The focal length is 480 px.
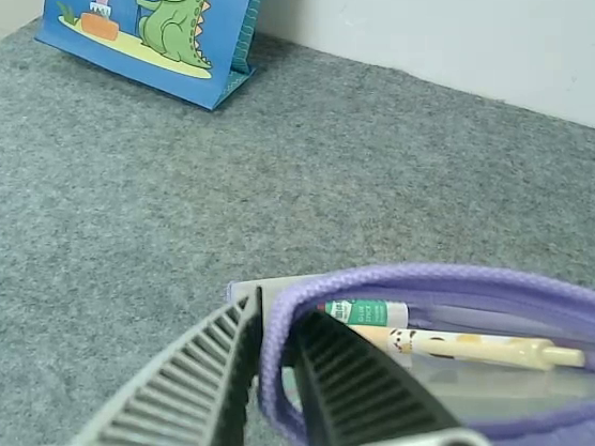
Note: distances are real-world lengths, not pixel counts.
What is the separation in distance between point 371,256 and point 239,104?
0.20 metres

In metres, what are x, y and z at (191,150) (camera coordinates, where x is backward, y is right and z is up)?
(-0.408, -0.090, 0.061)

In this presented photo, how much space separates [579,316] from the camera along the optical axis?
13.2 cm

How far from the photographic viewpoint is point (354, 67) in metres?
0.50

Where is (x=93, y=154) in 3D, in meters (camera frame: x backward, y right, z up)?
(-0.397, -0.166, 0.056)

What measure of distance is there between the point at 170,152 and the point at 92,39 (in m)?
0.14

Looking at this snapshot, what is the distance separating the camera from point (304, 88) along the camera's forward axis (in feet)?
1.56

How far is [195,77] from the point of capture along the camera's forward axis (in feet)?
1.42

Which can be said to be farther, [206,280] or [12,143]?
[12,143]

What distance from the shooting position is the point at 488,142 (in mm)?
442

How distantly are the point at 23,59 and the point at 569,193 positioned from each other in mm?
516

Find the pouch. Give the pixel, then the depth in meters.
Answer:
(444,281), 0.128 meters

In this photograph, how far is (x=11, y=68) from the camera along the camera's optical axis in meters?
0.46

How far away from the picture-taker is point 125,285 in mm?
322

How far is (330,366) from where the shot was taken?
0.357 feet

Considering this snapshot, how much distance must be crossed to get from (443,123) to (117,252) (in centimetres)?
31.0

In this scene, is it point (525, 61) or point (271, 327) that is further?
point (525, 61)

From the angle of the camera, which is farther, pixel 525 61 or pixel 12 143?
pixel 525 61
